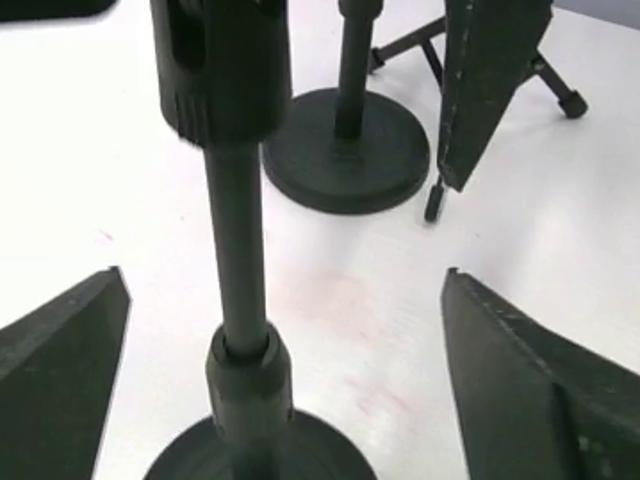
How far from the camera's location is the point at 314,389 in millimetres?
349

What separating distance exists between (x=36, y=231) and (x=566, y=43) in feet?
1.40

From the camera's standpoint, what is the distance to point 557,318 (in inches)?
15.15

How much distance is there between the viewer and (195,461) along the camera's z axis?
310mm

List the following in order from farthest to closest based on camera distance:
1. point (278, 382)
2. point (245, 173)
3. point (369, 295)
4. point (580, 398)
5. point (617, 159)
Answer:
point (617, 159) > point (369, 295) > point (278, 382) > point (245, 173) > point (580, 398)

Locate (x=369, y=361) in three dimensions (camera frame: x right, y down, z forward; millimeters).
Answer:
(25, 62, 362)

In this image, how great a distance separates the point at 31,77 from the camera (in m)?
0.50

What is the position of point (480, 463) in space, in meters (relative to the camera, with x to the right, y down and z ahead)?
(0.028, 0.039, 0.124)

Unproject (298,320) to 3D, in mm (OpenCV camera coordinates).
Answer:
(-12, 42, 376)

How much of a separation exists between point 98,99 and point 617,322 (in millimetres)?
366

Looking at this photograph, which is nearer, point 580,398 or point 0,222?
point 580,398

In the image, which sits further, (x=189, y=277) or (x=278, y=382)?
(x=189, y=277)

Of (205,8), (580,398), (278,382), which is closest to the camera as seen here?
(580,398)

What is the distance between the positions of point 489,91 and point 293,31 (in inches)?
15.32

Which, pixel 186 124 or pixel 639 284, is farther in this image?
pixel 639 284

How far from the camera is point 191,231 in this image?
1.354ft

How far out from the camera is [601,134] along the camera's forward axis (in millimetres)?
487

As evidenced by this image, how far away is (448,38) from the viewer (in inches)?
7.17

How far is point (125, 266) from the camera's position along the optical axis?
39.3cm

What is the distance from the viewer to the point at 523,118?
1.624 ft

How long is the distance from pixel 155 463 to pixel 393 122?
26.3 cm

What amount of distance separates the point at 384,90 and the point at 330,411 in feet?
0.85

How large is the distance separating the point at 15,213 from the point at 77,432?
1.076 feet
